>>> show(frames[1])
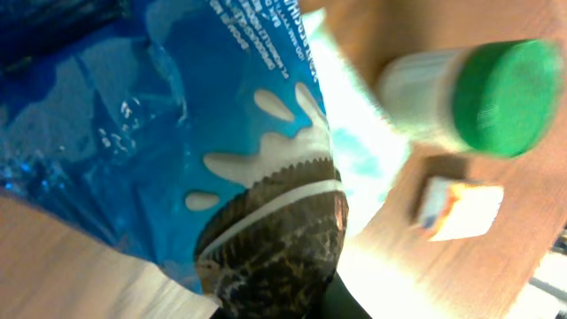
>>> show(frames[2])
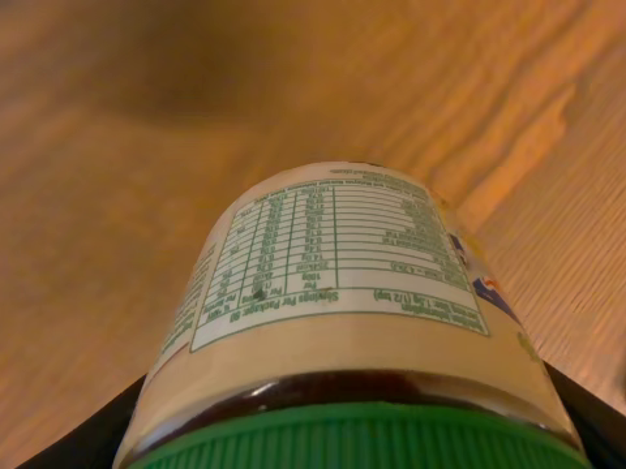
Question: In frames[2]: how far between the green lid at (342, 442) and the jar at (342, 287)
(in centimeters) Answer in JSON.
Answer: {"result_cm": 2.2}

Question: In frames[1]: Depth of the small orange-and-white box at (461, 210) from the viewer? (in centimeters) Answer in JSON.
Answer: {"result_cm": 24.1}

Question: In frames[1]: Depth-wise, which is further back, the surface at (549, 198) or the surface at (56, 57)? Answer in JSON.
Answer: {"result": "surface at (549, 198)"}

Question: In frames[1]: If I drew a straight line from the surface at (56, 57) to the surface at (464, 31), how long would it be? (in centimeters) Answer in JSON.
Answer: {"result_cm": 29.2}

